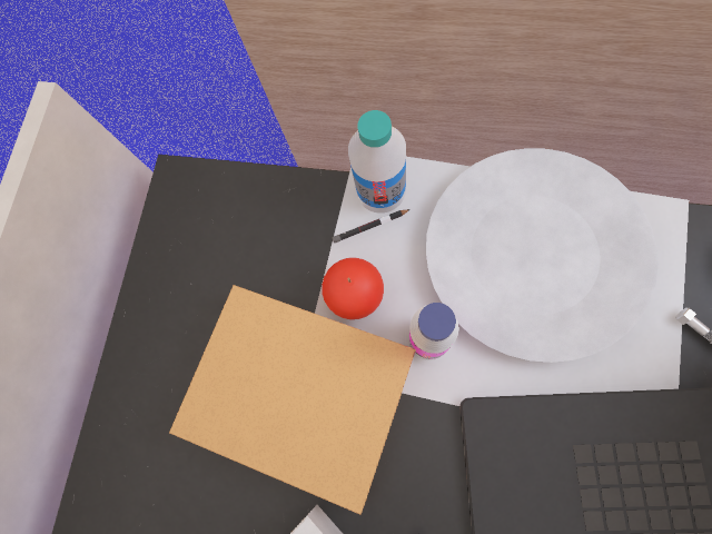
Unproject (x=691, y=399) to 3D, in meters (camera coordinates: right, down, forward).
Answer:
(0.318, 0.126, 0.456)

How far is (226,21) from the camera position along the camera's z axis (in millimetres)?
1486

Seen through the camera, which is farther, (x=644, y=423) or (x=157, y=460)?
(x=157, y=460)

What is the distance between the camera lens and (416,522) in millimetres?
461

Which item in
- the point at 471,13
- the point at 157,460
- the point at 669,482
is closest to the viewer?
the point at 669,482

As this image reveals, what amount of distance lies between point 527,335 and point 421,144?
0.683 metres

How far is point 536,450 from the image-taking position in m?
0.457

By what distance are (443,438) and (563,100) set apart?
2.190 feet

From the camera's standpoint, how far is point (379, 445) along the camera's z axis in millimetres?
441

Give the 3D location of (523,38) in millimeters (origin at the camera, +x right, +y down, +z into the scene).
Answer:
(255, -349, 734)

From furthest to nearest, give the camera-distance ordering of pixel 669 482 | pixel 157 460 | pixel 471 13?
pixel 471 13, pixel 157 460, pixel 669 482

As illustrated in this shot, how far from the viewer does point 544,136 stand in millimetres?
976

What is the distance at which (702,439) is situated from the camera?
0.446 meters

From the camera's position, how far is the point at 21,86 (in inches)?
58.79

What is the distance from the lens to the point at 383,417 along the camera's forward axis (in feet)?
1.467

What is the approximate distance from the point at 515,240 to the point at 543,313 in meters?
0.082

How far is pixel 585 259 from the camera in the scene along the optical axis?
1.672 ft

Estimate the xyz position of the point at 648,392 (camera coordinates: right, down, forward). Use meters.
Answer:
(0.280, 0.120, 0.462)

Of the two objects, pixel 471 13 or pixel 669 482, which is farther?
pixel 471 13

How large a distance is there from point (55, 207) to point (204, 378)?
0.815 ft

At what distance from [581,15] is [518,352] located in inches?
19.97

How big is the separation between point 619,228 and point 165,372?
1.671 feet

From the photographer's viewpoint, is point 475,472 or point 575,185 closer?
point 475,472
